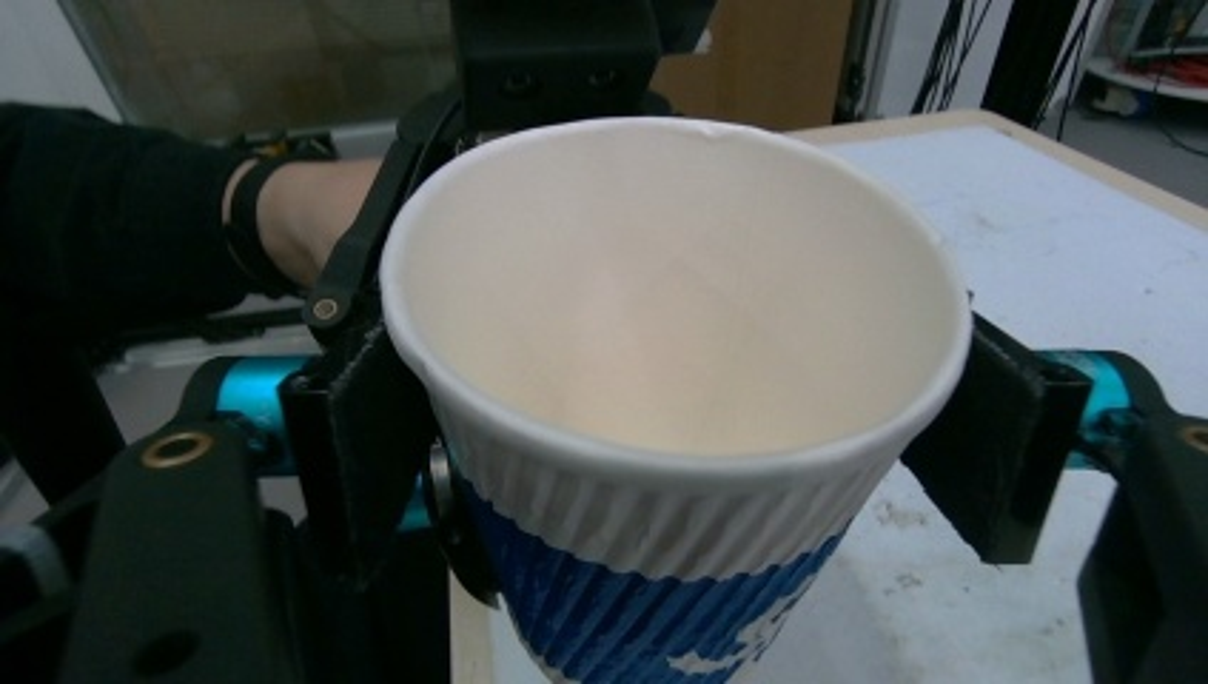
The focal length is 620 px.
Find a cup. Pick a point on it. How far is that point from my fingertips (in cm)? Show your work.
Where the fingertips would meet: pixel (652, 377), depth ~ 11.2 cm
Cup: pixel (676, 303), depth ~ 10.5 cm
Ahead = object depth - fingertip depth = 10.5 - 11.2 = -0.7 cm
Right of the fingertips ~ 0.3 cm
Down from the fingertips ~ -1.3 cm
Distance = sqrt(ahead**2 + right**2 + down**2) = sqrt((-0.7)**2 + 0.3**2 + (-1.3)**2) = 1.5 cm
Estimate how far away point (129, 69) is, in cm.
187.5
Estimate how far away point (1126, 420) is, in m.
0.07
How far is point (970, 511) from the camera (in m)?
0.08
